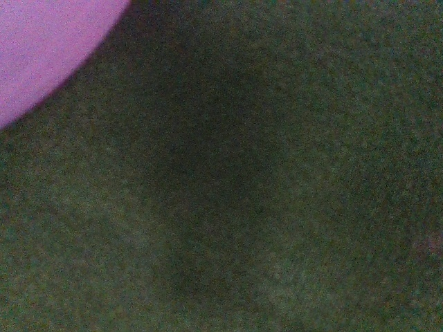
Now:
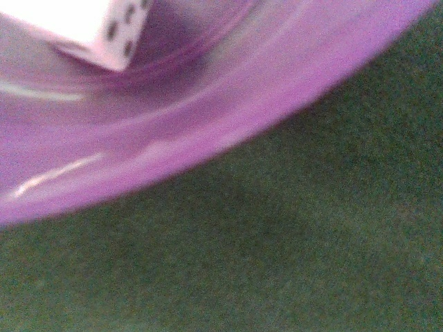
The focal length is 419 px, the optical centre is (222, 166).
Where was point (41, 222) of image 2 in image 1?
out of view
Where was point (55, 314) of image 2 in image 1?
out of view
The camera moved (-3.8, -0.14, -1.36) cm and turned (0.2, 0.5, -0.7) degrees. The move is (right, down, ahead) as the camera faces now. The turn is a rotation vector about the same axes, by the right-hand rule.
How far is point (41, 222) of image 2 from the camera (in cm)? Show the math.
In image 1: out of view, so can't triangulate
Depth by eye ≈ 7.5 cm
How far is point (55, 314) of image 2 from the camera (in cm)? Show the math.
In image 1: out of view, so can't triangulate
Depth by eye ≈ 7.5 cm
